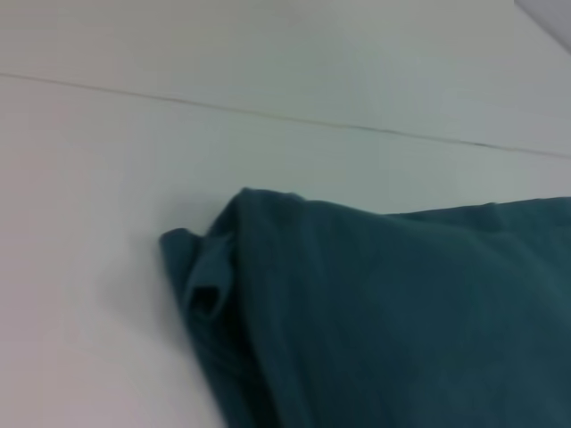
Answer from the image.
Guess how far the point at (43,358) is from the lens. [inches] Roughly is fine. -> 8 in
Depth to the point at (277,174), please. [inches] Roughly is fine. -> 13 in
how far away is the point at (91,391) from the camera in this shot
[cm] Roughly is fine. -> 20 cm
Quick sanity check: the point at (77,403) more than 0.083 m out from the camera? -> yes
